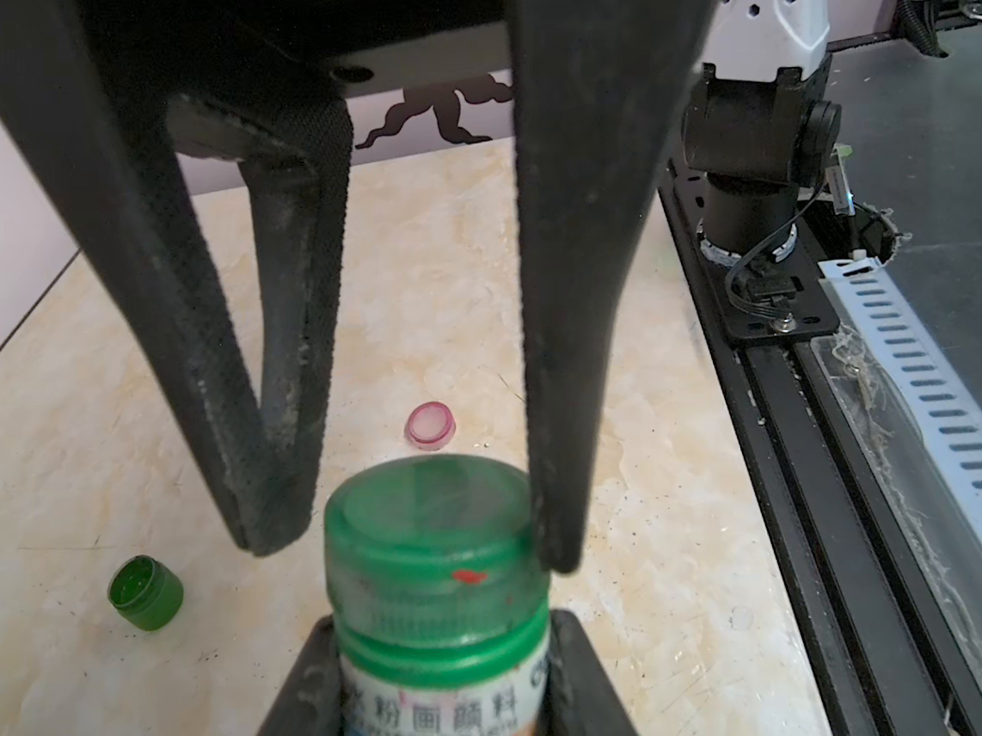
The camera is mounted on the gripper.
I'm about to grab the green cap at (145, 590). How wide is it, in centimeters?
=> My estimate is 4.5 cm.
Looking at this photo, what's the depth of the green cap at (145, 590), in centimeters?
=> 34.7 cm.
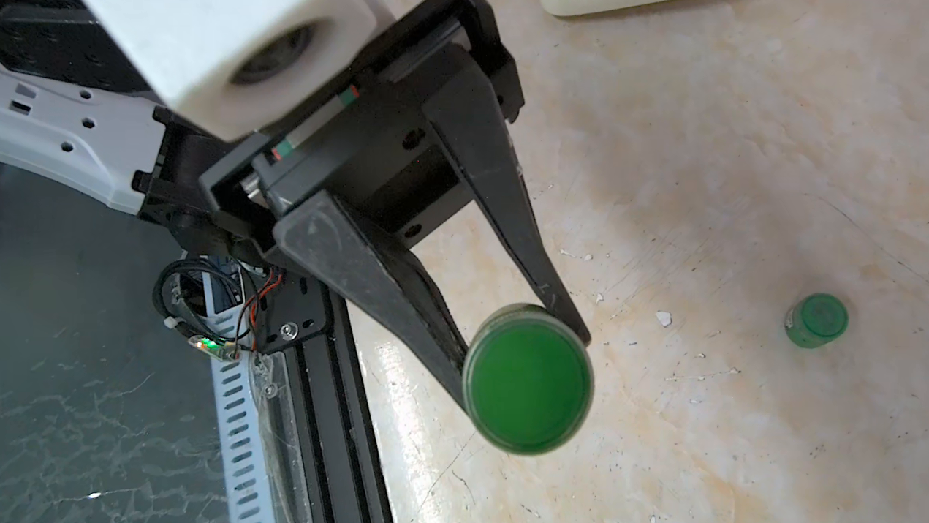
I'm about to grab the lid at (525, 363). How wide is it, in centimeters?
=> My estimate is 3.2 cm.
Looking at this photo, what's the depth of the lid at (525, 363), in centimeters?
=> 12.1 cm.
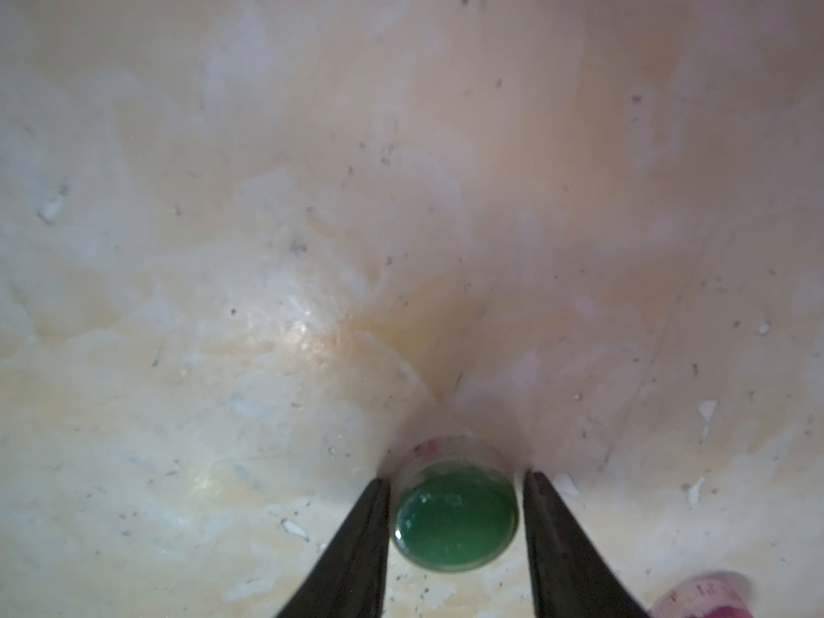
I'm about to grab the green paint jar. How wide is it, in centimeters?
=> My estimate is 3.1 cm.
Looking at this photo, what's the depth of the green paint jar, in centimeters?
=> 8.5 cm.
